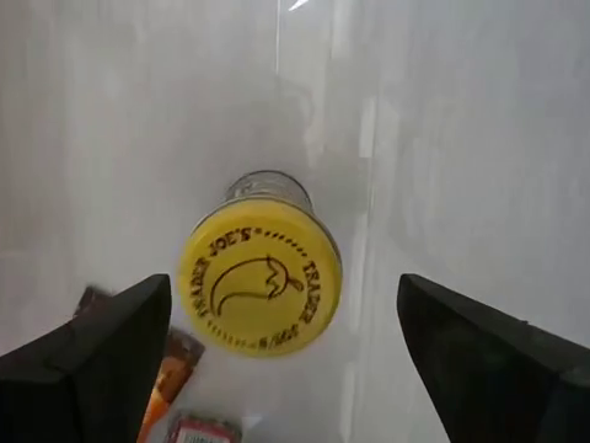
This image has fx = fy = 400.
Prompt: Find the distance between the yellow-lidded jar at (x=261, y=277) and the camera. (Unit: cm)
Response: That's 11 cm.

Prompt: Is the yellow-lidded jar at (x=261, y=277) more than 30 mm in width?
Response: yep

